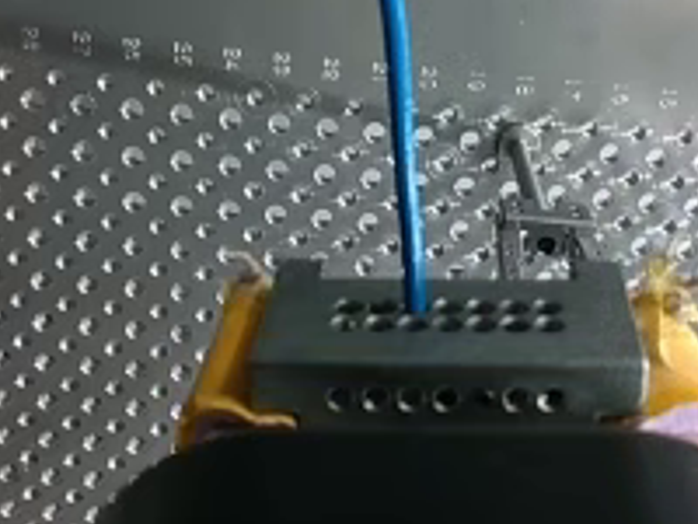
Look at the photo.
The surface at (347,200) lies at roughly 49 centimetres from the camera.
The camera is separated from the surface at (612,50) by 45 centimetres.
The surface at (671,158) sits 47 centimetres from the camera.
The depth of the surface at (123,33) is 46 centimetres.
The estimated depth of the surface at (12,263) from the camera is 51 centimetres.
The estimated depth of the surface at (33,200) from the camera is 50 centimetres.
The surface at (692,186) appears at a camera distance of 47 centimetres.
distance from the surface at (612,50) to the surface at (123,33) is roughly 21 centimetres
